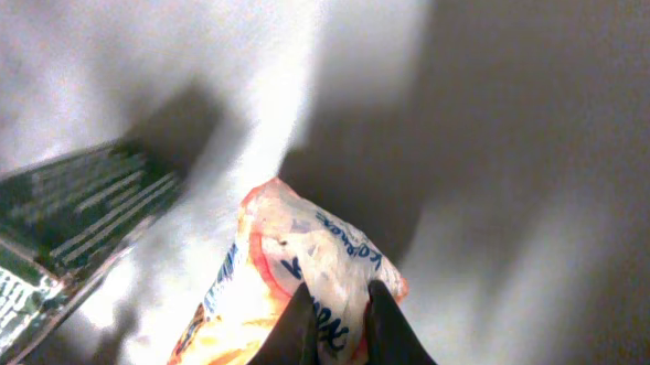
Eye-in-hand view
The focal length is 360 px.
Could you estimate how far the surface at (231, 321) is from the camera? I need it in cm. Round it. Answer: 10 cm
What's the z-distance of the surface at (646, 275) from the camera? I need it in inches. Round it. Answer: 5 in
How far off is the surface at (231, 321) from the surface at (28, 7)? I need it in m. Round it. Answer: 0.11 m
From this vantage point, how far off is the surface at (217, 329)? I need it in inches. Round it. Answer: 4 in
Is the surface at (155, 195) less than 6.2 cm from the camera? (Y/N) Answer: N
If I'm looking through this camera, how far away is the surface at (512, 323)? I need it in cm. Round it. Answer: 13 cm
